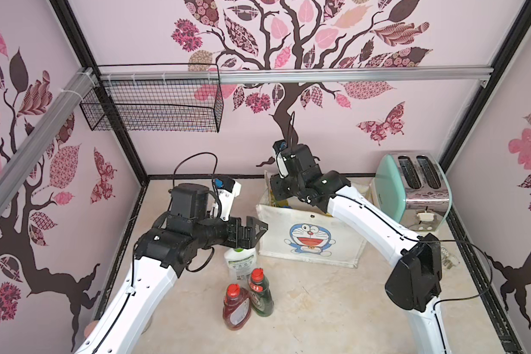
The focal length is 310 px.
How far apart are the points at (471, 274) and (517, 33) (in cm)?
69.8
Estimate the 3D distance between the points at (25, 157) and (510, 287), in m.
1.295
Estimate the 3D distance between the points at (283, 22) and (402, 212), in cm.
64.2
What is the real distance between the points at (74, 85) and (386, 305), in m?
1.062
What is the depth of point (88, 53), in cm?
87.7
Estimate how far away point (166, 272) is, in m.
0.485
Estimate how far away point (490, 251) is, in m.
1.018
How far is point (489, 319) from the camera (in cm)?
87.9
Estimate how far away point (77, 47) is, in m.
0.849
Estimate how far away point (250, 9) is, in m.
0.823
